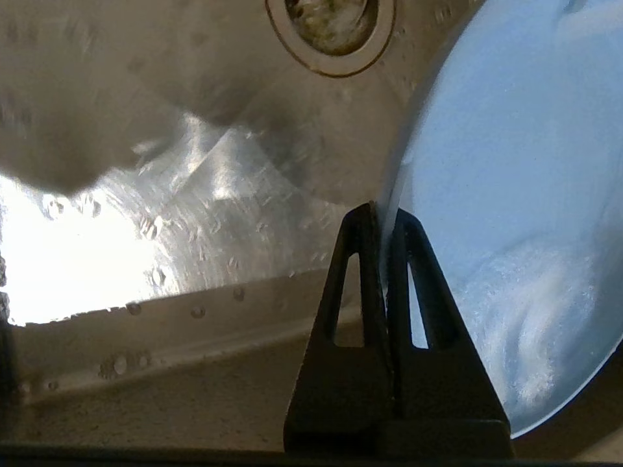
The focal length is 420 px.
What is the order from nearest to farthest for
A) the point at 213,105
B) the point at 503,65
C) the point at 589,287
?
the point at 503,65
the point at 589,287
the point at 213,105

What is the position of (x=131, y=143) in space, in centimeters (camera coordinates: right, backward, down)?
(-11.2, -26.8, -5.6)

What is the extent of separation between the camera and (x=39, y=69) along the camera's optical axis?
238 millimetres

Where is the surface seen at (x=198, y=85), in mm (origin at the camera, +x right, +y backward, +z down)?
(-73, -280, -97)

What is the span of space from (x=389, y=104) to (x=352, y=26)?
0.07 m

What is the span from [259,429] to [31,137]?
0.699 ft

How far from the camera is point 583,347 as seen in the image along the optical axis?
0.19 metres

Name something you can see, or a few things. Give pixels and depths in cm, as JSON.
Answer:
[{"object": "light-blue plate", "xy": [554, 214], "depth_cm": 17.5}, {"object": "round drain", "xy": [334, 26], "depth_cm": 32.4}]

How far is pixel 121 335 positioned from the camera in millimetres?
285

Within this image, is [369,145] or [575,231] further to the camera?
[369,145]

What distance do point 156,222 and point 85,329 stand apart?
3.18 inches

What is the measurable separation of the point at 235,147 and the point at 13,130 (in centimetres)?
12.7

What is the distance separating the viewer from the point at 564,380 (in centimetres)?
18.4

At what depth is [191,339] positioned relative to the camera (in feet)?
1.01

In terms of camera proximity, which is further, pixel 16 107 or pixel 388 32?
pixel 388 32

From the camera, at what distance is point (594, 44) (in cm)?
15.1

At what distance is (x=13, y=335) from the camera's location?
0.25 meters

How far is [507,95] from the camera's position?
141 millimetres
